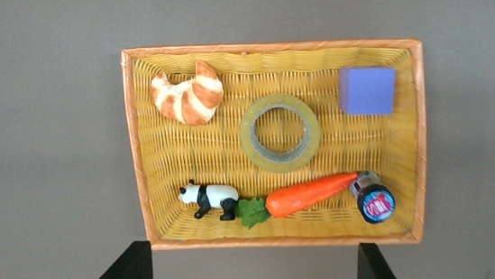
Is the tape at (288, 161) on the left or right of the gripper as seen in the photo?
right
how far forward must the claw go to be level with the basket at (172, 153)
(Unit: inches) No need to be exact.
14
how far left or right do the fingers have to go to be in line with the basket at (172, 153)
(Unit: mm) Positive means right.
-149
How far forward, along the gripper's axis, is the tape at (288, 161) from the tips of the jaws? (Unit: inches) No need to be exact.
13
